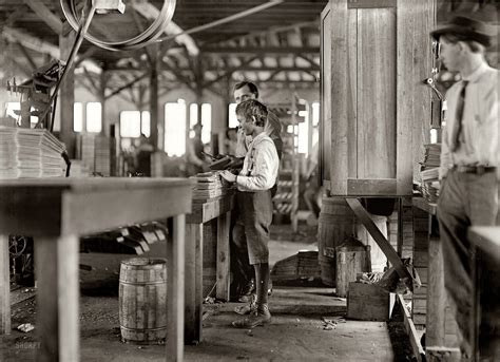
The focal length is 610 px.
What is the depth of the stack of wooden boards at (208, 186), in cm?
495.3
